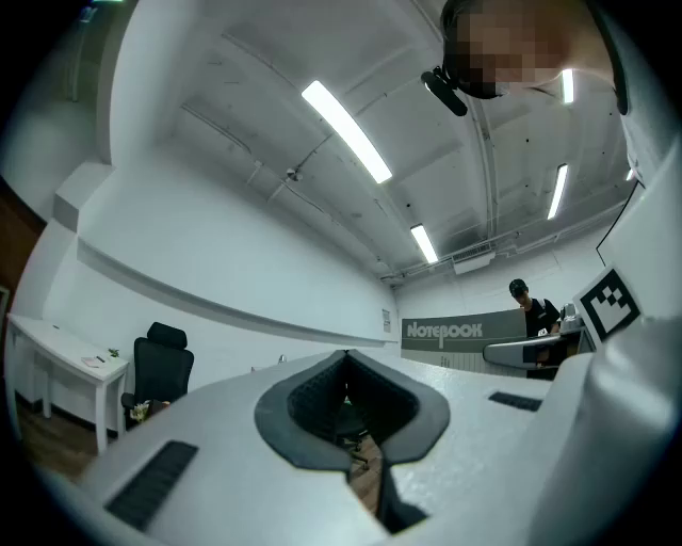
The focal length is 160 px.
- Based on this photo, what's the distance between the point at [441, 195] and the point at [249, 241] (metres)?
= 3.18
- From where the camera stands, is the point at [441, 195] or the point at [286, 294] closer?
= point at [286, 294]
- Need depth of the point at [294, 275] from the camera. [metres]
= 2.19
- Verify: the point at [220, 276] has smaller depth from the camera than the point at [249, 241]. (Y/N)
= Y
- How far into the scene is the point at [464, 241], counting from the camera (metres)?
= 3.46
